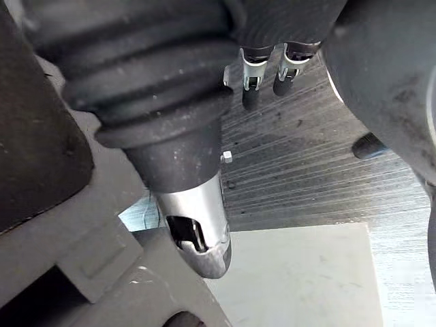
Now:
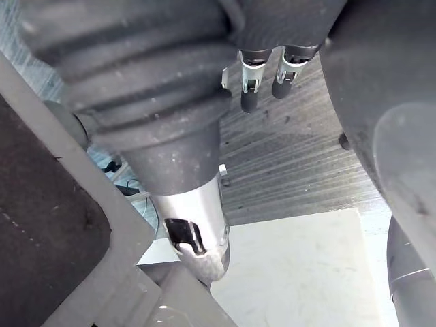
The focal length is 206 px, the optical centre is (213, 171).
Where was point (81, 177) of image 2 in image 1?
hidden
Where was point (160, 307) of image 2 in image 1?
[138, 267]
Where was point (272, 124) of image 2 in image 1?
[284, 127]
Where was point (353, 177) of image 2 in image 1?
[364, 189]
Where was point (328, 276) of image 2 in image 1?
[330, 290]
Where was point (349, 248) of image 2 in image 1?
[355, 263]
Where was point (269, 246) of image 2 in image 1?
[269, 254]
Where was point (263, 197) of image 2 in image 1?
[267, 203]
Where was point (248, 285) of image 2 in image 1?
[244, 292]
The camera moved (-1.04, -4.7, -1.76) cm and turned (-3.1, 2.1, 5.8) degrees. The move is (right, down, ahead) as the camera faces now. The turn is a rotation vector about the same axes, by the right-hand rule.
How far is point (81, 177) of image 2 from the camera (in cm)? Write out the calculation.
Same point in image 1: hidden, so can't triangulate
Depth ≈ 14.7 cm
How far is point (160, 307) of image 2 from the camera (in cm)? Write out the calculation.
Same point in image 1: (138, 267)
Lens distortion: small
Without the rotation = (138, 267) rotated by (3.1, -2.1, -5.8) degrees = (141, 262)
Parallax in y = 262 - 307 = -45 px
Pixels from centre = 262 - 171 = 91 px
Depth = (focal length × move down - pixels from centre × move ahead) / parallax = (206 × (-4.7) - 91 × (-1.76)) / (-45) = (-968.2 - (-160.16)) / (-45) = -808.04 / (-45) = 18.0 cm
